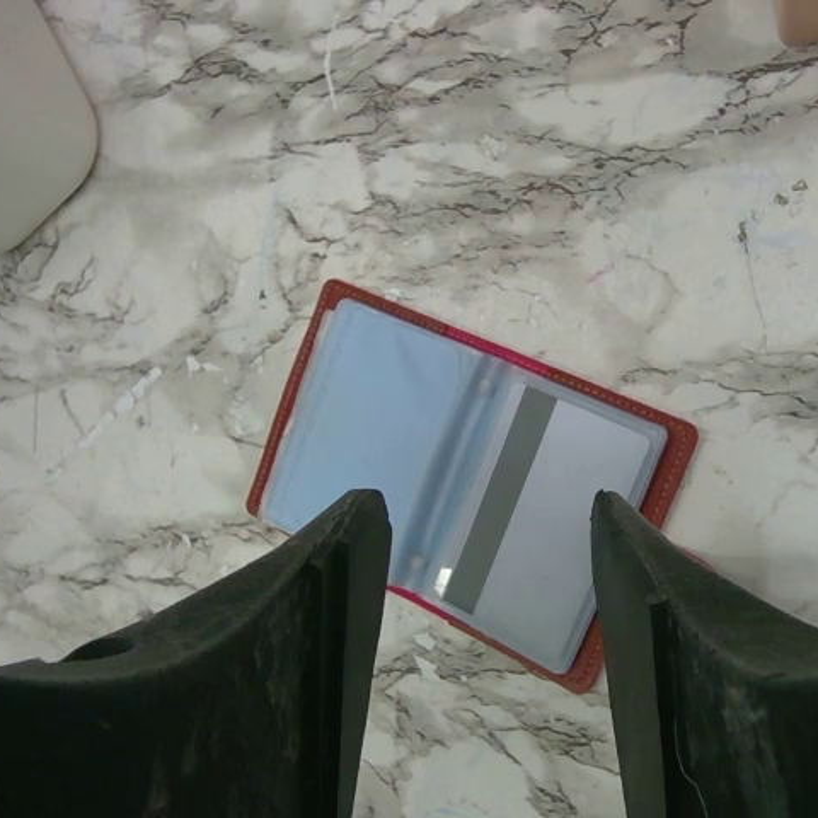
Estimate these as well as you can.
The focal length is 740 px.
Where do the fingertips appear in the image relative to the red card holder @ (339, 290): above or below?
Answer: The fingertips appear below the red card holder @ (339, 290) in the image.
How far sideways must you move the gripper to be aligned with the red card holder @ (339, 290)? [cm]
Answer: The left-right offset of the red card holder @ (339, 290) with respect to the end effector is 6.4 centimetres left.
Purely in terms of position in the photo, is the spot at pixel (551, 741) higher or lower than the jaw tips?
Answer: The spot at pixel (551, 741) is lower in the photo.
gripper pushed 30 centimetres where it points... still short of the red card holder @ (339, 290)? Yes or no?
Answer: no
